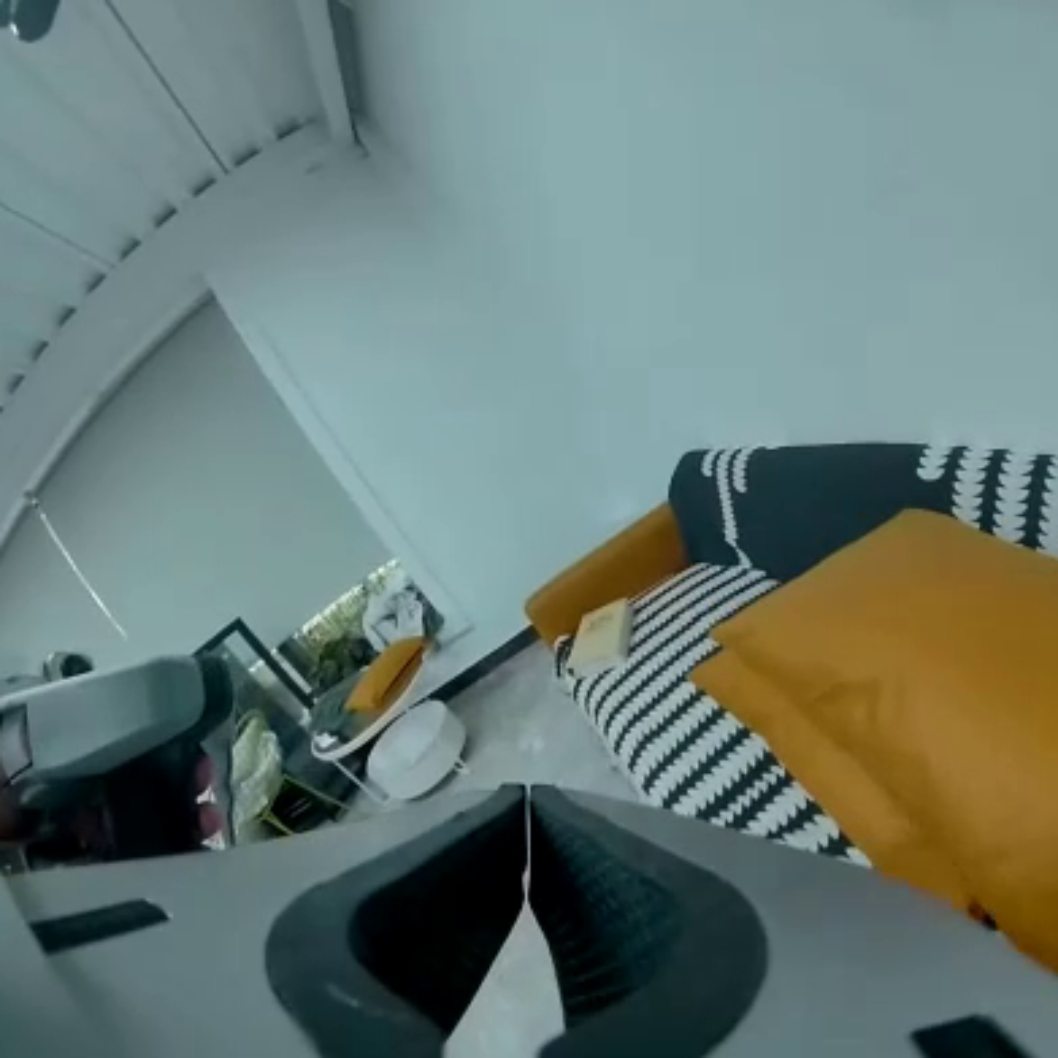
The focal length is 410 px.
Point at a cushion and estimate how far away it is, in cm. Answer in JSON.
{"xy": [391, 672], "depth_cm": 141.0}
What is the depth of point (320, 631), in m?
2.069
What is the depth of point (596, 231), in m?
0.863
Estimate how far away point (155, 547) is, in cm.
177.6
